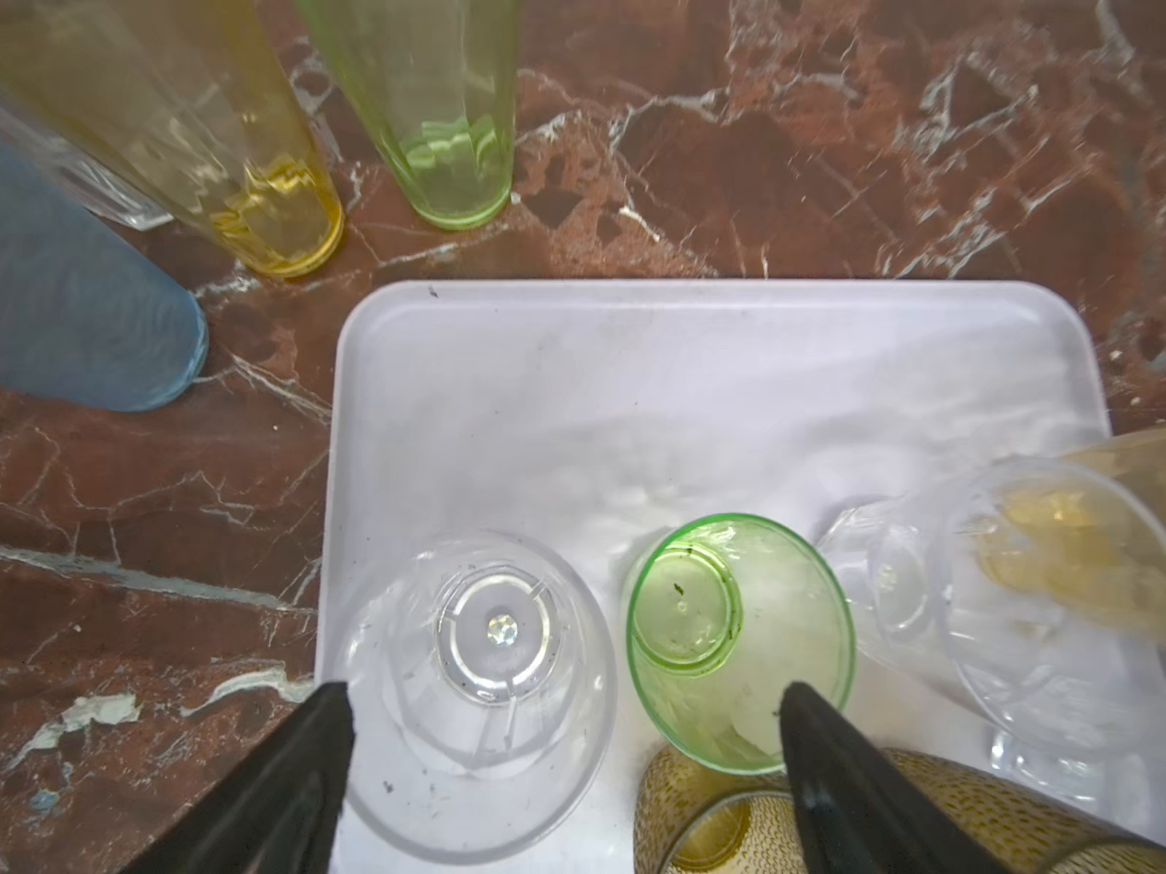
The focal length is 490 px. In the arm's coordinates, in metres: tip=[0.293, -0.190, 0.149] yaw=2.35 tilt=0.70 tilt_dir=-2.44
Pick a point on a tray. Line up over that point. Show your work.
Tray: pixel (574, 414)
Spot straight below the gripper: (550, 622)
Error right in the image ≈ 0.011 m
Error up in the image ≈ 0.093 m
Image right, in the arm's axes = (cos(yaw), sin(yaw)) = (cos(2.35), sin(2.35)) = (-0.703, 0.711)
Image up, in the arm's axes = (-sin(yaw), cos(yaw)) = (-0.711, -0.703)
Move = error right * image right + error up * image up = 0.011 * (-0.703, 0.711) + 0.093 * (-0.711, -0.703) = (-0.074, -0.058) m
Target = tip + move = (0.293, -0.190) + (-0.074, -0.058) = (0.219, -0.248) m
Distance to move = sqrt((-0.074)^2 + (-0.058)^2) = 0.094 m
Already lined up (within 0.02 m)? 0.094 >= 0.02, so no
